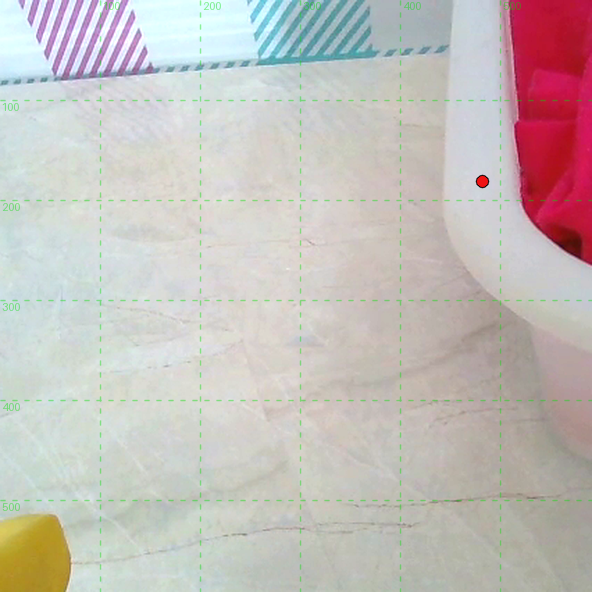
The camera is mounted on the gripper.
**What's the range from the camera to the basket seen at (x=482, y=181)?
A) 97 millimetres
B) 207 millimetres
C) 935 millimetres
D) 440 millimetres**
A)

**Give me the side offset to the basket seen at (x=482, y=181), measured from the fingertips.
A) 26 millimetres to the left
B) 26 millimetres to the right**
B)

